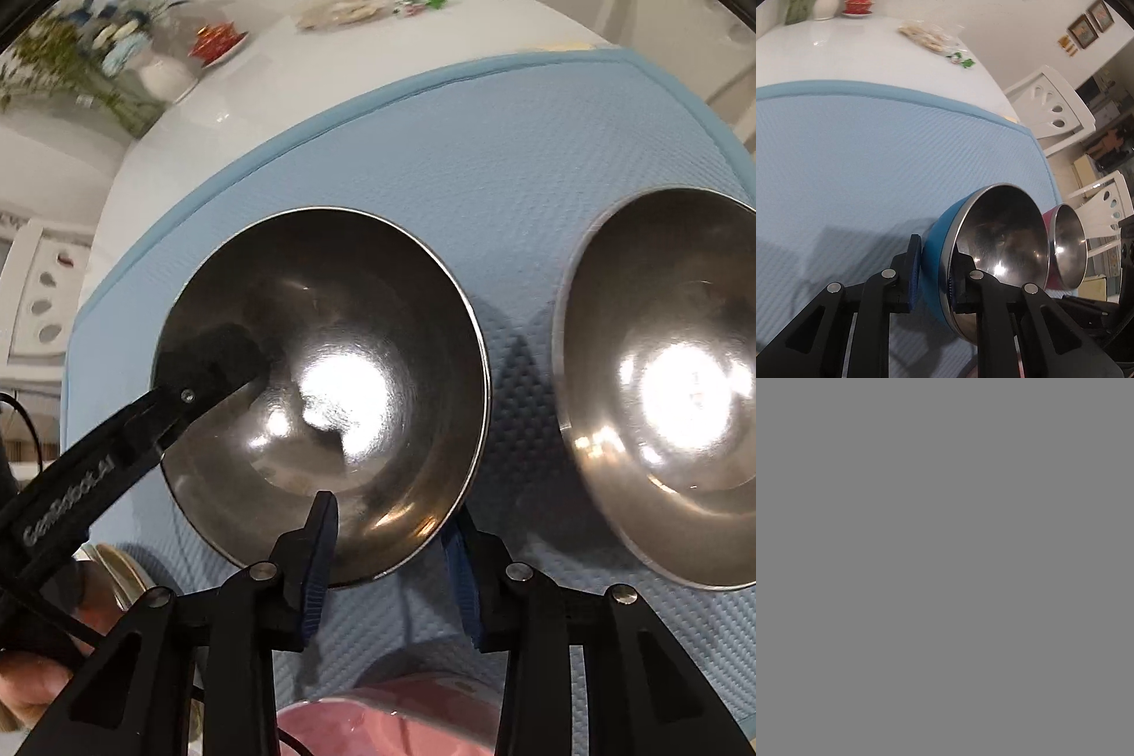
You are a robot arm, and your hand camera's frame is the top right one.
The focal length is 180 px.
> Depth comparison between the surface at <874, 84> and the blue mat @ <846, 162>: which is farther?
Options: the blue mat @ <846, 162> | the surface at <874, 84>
the surface at <874, 84>
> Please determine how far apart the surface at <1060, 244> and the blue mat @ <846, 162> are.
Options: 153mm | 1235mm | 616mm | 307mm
307mm
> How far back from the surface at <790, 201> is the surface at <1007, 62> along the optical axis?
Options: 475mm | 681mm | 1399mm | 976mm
681mm
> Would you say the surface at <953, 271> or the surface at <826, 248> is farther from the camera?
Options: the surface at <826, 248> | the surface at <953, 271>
the surface at <826, 248>
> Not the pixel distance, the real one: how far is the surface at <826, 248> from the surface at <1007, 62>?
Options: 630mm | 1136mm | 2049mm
1136mm
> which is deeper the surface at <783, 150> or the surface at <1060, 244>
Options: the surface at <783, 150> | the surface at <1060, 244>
the surface at <1060, 244>
